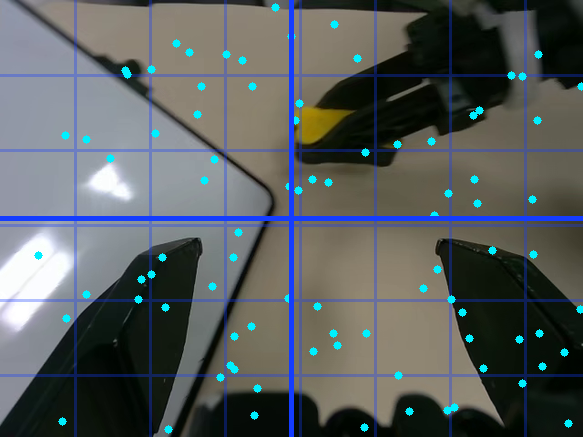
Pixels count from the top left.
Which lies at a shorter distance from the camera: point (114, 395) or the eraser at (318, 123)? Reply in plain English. Pretty sure it's point (114, 395).
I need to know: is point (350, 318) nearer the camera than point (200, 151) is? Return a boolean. true
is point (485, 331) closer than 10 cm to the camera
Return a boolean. true
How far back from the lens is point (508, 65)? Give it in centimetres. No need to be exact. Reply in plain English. 17 cm.
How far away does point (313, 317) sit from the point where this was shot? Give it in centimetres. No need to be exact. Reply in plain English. Close to 19 cm.
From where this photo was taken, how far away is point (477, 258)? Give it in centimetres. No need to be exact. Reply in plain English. The camera is 8 cm from point (477, 258).
